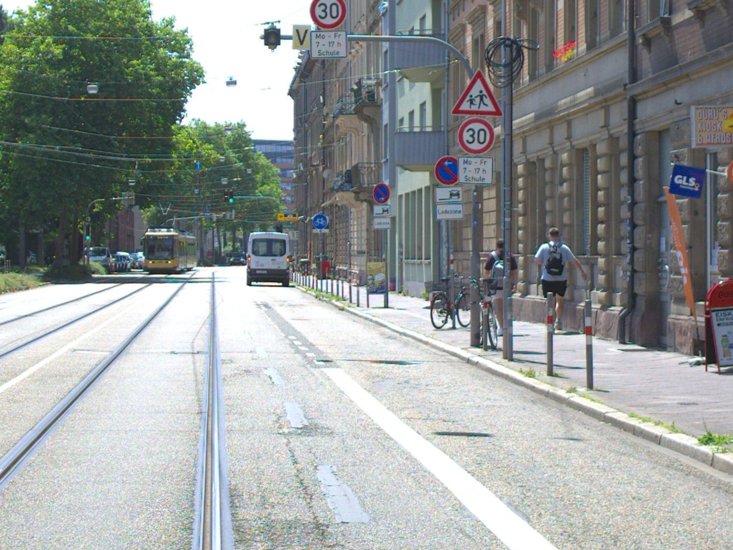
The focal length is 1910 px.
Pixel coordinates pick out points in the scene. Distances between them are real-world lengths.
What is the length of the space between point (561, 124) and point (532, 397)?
18598mm

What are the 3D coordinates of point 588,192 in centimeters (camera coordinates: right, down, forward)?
(416, -153, 3595)

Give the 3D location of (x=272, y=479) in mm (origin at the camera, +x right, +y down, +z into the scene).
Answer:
(-619, 1337, 12578)

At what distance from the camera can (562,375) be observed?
23.4m

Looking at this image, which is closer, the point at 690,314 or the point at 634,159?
the point at 690,314

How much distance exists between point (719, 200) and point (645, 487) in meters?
14.6

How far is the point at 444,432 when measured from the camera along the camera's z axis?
16360 mm

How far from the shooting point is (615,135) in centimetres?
3367

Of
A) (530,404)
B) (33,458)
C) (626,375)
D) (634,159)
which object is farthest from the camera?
(634,159)

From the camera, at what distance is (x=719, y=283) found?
88.4ft

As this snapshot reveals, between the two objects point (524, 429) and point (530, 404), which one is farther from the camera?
point (530, 404)

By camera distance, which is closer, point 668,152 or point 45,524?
point 45,524

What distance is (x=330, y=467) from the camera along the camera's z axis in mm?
13320

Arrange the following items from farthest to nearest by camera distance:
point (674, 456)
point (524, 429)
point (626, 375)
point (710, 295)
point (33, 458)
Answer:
point (710, 295)
point (626, 375)
point (524, 429)
point (674, 456)
point (33, 458)

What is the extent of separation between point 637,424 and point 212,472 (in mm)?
5876

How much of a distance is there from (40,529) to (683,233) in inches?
815

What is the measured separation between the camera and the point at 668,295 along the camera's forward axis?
29.9 meters

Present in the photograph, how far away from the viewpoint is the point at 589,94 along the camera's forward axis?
118 ft

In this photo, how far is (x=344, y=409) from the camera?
18528 millimetres

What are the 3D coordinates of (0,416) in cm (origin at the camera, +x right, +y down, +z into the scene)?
(-325, 124, 1684)

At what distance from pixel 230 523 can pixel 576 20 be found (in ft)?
91.7

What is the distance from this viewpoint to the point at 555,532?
34.6 feet

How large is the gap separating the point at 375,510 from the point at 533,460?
10.9 feet
